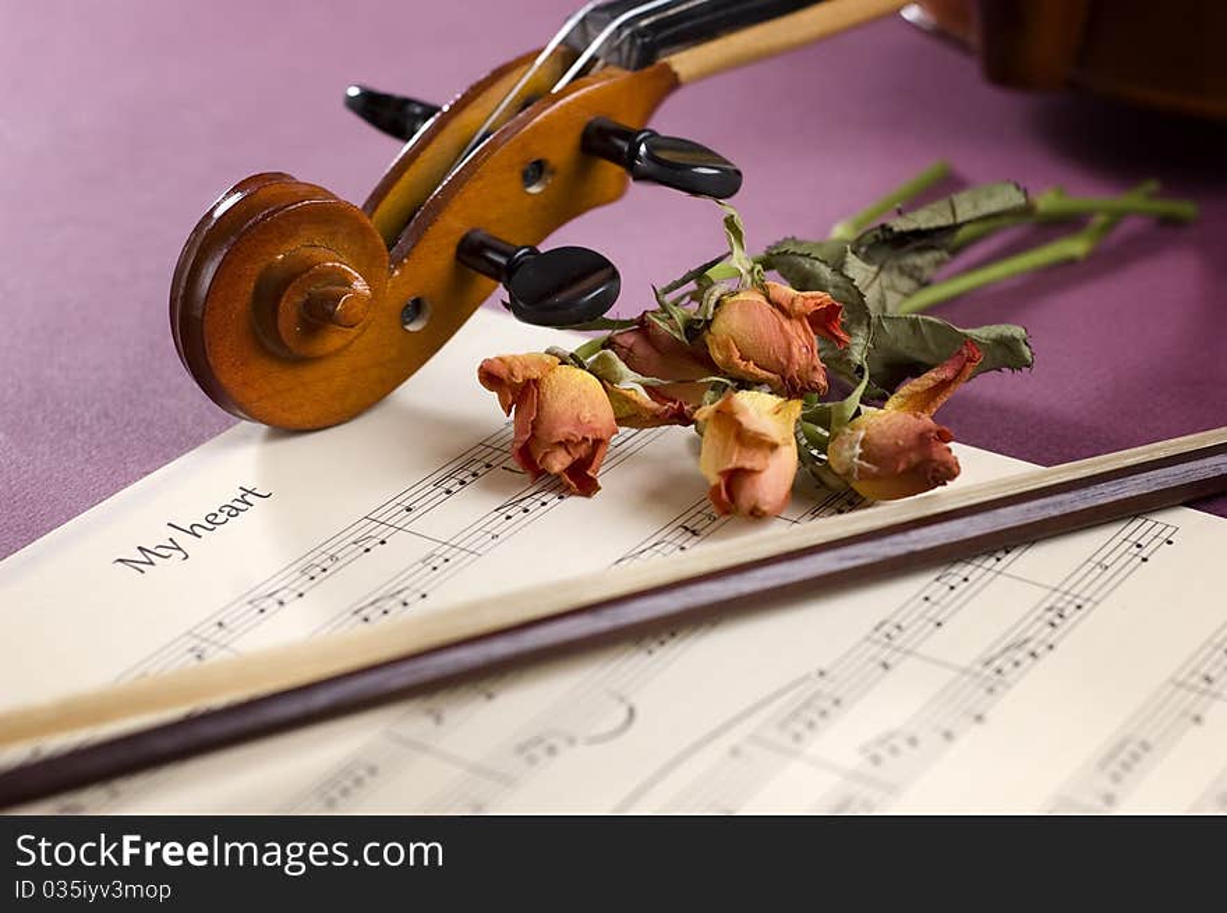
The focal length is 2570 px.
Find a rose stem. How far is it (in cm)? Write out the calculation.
Location: (1024, 259)
Endpoints: (901, 312), (1155, 184)
Size in pixels = sqrt((1155 - 901)^2 + (312 - 184)^2) = 284 px
True size ≈ 6.3 cm
Depth = focal length * true size / size in pixels = 2570 * 6.3 / 284 = 57.0 cm
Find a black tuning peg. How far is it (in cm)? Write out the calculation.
Location: (544, 279)
Endpoints: (456, 251), (616, 300)
Size in pixels = sqrt((616 - 456)^2 + (300 - 251)^2) = 167 px
True size ≈ 2.9 cm
Depth = focal length * true size / size in pixels = 2570 * 2.9 / 167 = 44.6 cm
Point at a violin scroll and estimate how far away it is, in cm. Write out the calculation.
Location: (276, 296)
Endpoints: (234, 413), (313, 184)
Size in pixels = sqrt((313 - 234)^2 + (413 - 184)^2) = 242 px
True size ≈ 4.3 cm
Depth = focal length * true size / size in pixels = 2570 * 4.3 / 242 = 45.7 cm
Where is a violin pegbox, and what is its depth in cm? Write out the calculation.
Location: (417, 282)
Endpoints: (183, 361), (676, 81)
Size in pixels = sqrt((676 - 183)^2 + (361 - 81)^2) = 567 px
True size ≈ 10.4 cm
Depth = focal length * true size / size in pixels = 2570 * 10.4 / 567 = 47.1 cm
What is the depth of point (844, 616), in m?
0.429
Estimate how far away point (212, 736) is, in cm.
39.4
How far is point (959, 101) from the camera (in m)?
0.689
